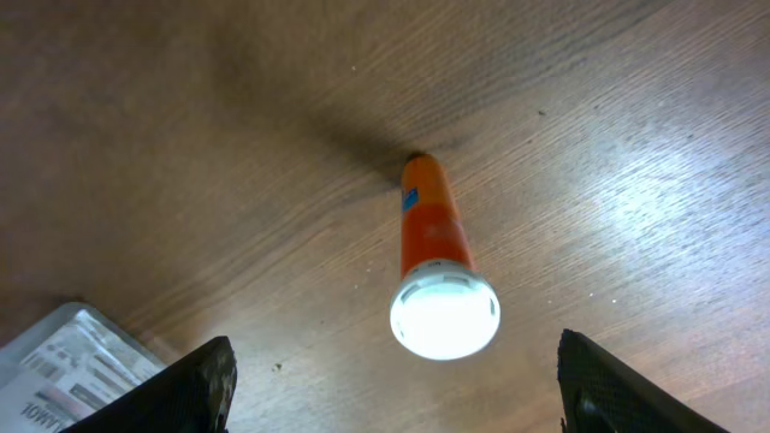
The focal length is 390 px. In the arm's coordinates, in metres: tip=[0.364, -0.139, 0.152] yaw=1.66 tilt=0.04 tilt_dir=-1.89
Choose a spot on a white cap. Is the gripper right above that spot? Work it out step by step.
White cap: pixel (445, 306)
Going straight down, the gripper lands at: (393, 167)
Gap right in the image ≈ 0.019 m
Gap up in the image ≈ -0.003 m
Image right, in the arm's axes = (cos(yaw), sin(yaw)) = (cos(1.66), sin(1.66)) = (-0.089, 0.996)
Image up, in the arm's axes = (-sin(yaw), cos(yaw)) = (-0.996, -0.089)
Move = gap right × image right + gap up × image up = 0.019 × (-0.089, 0.996) + (-0.003) × (-0.996, -0.089) = (0.001, 0.019) m
Goal = tip + move = (0.364, -0.139) + (0.001, 0.019) = (0.365, -0.120) m
Distance to move = √(0.001² + 0.019²) = 0.019 m
Lined up (within 0.02 m)? 0.019 < 0.02, so yes
